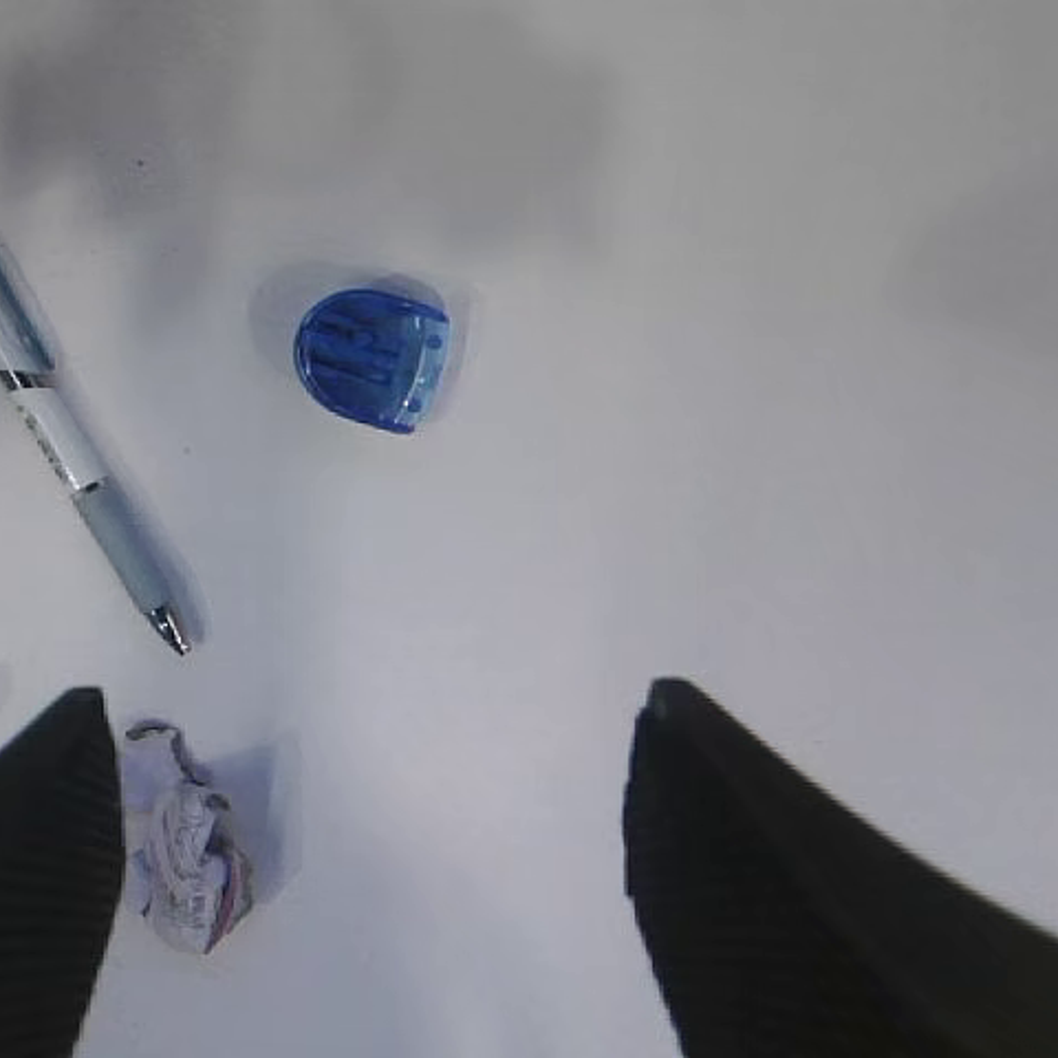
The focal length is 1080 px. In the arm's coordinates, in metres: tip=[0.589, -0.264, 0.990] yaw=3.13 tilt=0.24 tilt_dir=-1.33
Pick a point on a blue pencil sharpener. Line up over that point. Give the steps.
Blue pencil sharpener: at (375, 360)
Going straight down, the gripper lands at: (394, 444)
Offset right in the picture ≈ -0.004 m
Offset up in the picture ≈ 0.025 m
Picture right, in the arm's axes = (cos(yaw), sin(yaw)) = (cos(3.13), sin(3.13)) = (-1.000, 0.012)
Picture up, in the arm's axes = (-sin(yaw), cos(yaw)) = (-0.012, -1.000)
Move = offset right × picture right + offset up × picture up = -0.004 × (-1.000, 0.012) + 0.025 × (-0.012, -1.000) = (0.004, -0.025) m
Target = tip + move = (0.589, -0.264) + (0.004, -0.025) = (0.593, -0.289) m
Length of the move = √(0.004² + (-0.025)²) = 0.025 m
Lined up before the move (within 0.02 m)? 0.025 ≥ 0.02, so no
